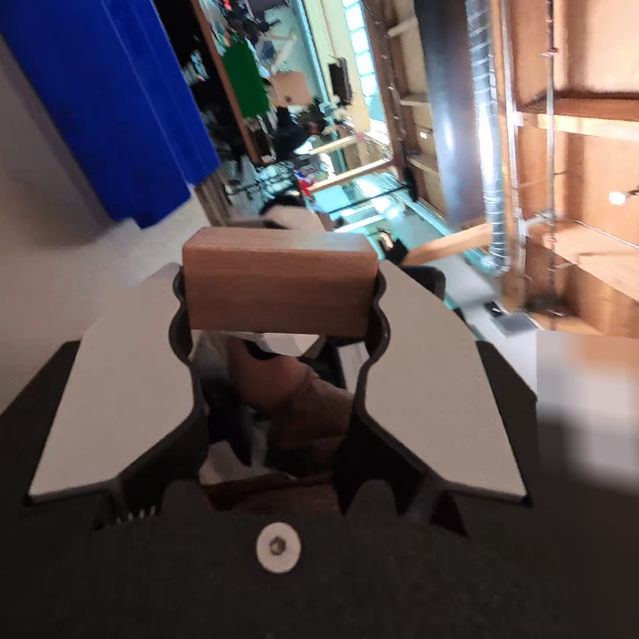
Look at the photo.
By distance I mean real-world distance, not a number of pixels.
distance from the spot at pixel (264, 62) to the spot at pixel (79, 304) is roughly 144.8 inches
The depth at the spot at pixel (522, 235) is 178.5 inches.
In this image, the spot at pixel (264, 62) is behind the spot at pixel (424, 486) by roughly 120.4 inches.
The estimated depth of the spot at pixel (61, 119) from the camera is 12.9 inches.
